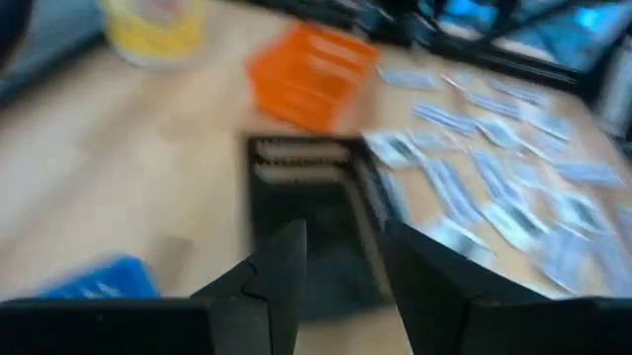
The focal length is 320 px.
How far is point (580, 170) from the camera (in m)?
0.417
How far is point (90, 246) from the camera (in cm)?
23.4
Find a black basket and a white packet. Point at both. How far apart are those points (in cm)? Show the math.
Black basket: at (314, 182), depth: about 31.1 cm
White packet: at (497, 129), depth: about 44.5 cm
Offset in the image plane: about 26.5 cm
Depth offset = 44.5 - 31.1 = 13.4 cm
Total distance = sqrt(offset in the image plane^2 + depth offset^2) = sqrt(26.5^2 + 13.4^2) = 29.7 cm
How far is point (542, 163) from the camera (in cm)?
41.2
